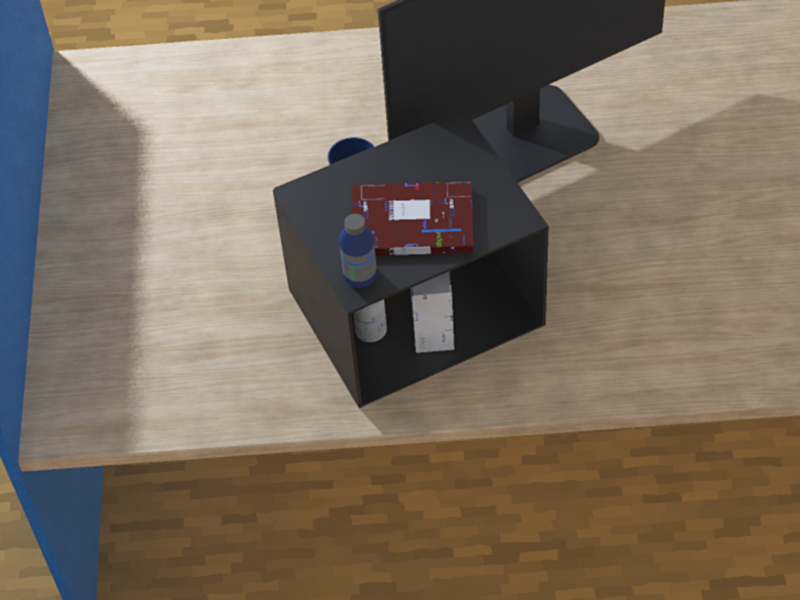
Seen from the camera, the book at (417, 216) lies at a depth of 9 ft.
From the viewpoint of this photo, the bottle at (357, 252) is 9 ft away.
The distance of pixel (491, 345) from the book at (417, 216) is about 1 ft.
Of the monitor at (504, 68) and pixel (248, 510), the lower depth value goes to the monitor at (504, 68).
